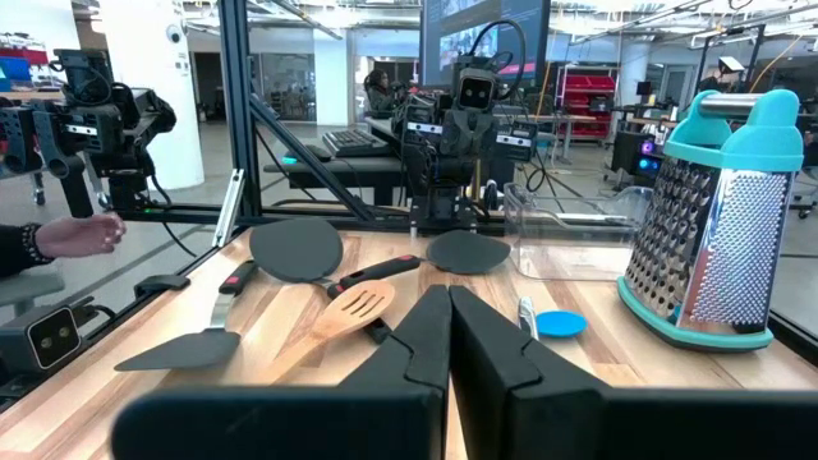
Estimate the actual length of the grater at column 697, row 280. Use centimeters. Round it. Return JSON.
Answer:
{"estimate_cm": 26}
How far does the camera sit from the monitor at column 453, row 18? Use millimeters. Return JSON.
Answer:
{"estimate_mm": 1216}
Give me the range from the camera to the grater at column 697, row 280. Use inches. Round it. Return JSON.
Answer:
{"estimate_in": 16}
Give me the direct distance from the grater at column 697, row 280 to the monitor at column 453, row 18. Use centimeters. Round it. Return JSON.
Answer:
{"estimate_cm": 106}
